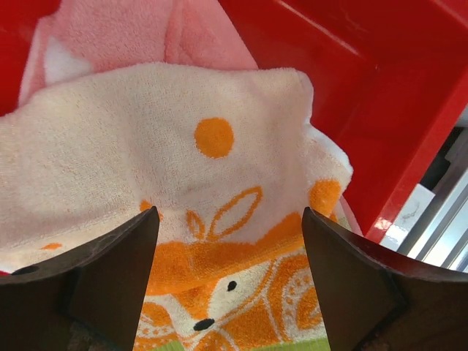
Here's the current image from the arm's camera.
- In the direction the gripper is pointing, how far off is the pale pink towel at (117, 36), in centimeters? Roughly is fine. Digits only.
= 8
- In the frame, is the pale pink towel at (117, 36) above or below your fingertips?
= above
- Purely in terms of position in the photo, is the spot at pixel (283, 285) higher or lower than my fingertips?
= lower
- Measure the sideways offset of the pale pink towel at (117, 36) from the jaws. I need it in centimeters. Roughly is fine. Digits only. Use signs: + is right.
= -6
